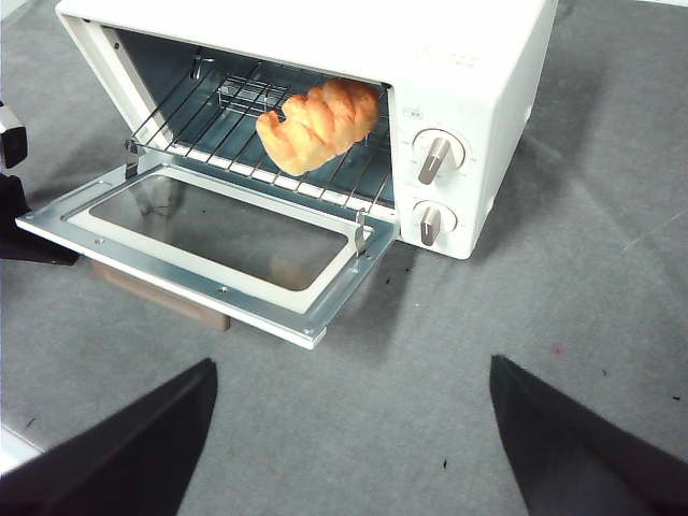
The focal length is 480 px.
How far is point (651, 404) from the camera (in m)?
0.373
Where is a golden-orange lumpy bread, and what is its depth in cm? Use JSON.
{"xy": [319, 126], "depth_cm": 38.2}
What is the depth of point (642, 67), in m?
0.572
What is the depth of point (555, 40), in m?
0.615
